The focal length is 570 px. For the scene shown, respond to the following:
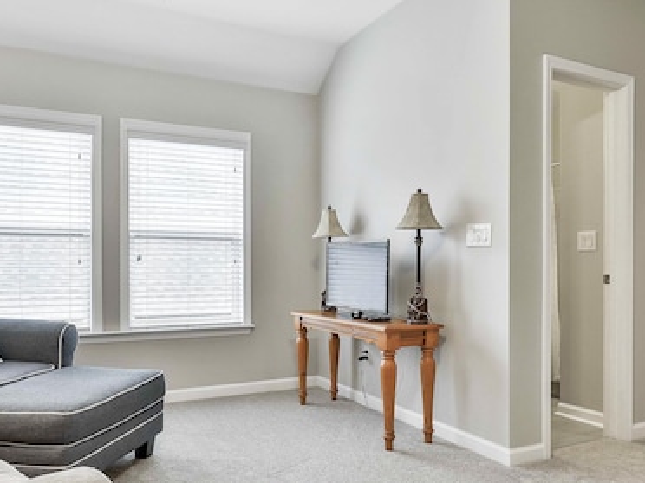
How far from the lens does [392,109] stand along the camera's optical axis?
12.8 feet

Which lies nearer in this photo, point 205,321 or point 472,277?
point 472,277

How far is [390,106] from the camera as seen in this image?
12.9ft

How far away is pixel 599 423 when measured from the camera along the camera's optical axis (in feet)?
12.0

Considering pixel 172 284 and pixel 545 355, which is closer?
pixel 545 355

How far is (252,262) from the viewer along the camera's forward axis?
4.48m

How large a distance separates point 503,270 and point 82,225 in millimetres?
2748

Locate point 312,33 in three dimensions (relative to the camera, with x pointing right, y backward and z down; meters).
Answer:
(-0.08, -4.36, -1.55)

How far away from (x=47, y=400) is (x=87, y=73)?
2.47 meters

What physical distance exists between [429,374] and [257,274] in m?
1.78

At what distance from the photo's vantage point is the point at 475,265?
318 cm

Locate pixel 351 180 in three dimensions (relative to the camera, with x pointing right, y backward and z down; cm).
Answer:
(21, -435, -45)

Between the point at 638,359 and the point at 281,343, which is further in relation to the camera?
the point at 281,343

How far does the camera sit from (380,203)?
400cm

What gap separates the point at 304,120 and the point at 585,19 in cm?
219

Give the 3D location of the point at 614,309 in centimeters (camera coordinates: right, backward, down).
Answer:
(172, -344, 41)

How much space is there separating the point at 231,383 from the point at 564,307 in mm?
2475

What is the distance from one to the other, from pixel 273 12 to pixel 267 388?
9.11ft

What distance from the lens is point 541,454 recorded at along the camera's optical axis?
2.98m

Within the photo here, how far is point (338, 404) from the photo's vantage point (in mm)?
4096

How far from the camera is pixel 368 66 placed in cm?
420
